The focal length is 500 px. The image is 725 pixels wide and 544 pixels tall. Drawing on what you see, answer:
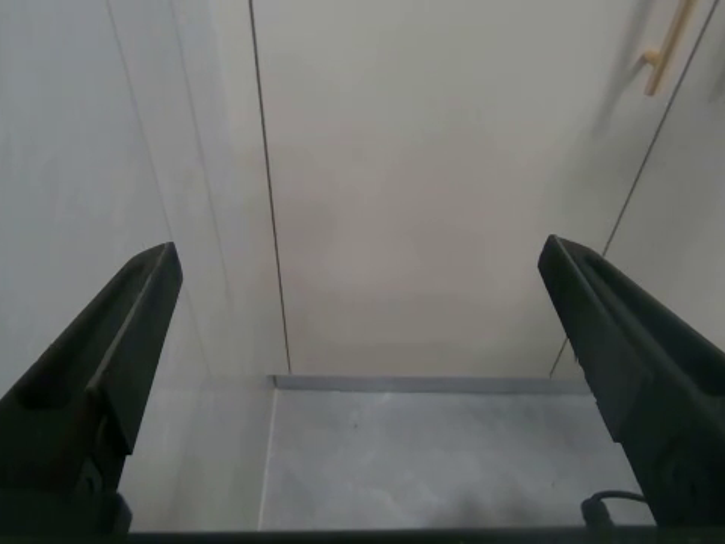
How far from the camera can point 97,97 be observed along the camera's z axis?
214 mm

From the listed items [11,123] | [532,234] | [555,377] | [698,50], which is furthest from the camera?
[555,377]

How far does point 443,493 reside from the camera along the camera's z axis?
741mm

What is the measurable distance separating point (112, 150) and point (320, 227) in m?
0.350

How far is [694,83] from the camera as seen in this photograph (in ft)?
1.565

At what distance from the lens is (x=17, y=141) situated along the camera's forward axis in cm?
16.5

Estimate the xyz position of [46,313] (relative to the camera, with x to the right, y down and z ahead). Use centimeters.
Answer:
(-12.4, 1.6, 18.3)

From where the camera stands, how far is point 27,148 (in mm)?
170

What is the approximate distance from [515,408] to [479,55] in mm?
608

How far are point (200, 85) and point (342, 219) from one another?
0.233 meters

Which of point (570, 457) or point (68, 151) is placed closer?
point (68, 151)

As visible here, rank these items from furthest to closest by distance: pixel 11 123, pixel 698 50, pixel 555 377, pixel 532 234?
pixel 555 377 → pixel 532 234 → pixel 698 50 → pixel 11 123

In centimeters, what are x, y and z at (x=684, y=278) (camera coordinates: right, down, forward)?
(39.9, 0.8, 63.9)

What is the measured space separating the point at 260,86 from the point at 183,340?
0.249 metres

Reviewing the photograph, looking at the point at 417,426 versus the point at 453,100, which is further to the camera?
the point at 417,426

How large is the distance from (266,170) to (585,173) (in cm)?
33.7

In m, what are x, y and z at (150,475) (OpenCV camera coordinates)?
(-0.136, 0.130, 0.302)

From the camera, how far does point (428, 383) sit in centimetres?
85.0

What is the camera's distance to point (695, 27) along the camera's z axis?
1.464ft

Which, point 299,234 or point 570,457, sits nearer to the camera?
point 299,234

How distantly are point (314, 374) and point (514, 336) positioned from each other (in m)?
0.298

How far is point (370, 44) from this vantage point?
1.425ft

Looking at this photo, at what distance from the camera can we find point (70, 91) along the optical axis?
0.634 feet
